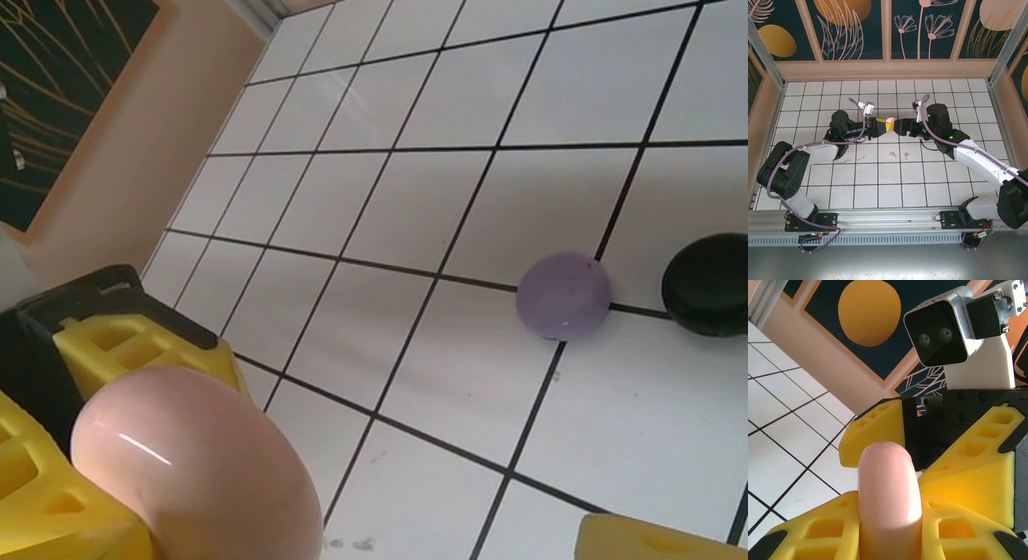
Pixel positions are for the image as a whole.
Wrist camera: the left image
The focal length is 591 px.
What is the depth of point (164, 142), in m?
0.720
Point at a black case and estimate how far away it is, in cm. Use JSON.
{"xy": [724, 283], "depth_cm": 25.6}
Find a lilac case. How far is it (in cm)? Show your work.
Position in the image: (565, 295)
Endpoints: (516, 295), (613, 295)
Span in pixels = 613 - 516 = 97 px
Physical span ~ 4.9 cm
Depth = focal length * physical span / span in pixels = 591 * 4.9 / 97 = 29.9 cm
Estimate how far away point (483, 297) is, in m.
0.359
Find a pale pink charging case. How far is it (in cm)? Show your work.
Position in the image: (196, 490)
Endpoints: (149, 529), (284, 436)
Span in pixels = sqrt((284 - 149)**2 + (529 - 436)**2) = 164 px
Physical span ~ 2.5 cm
Depth = focal length * physical span / span in pixels = 591 * 2.5 / 164 = 9.0 cm
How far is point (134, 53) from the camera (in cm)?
68.0
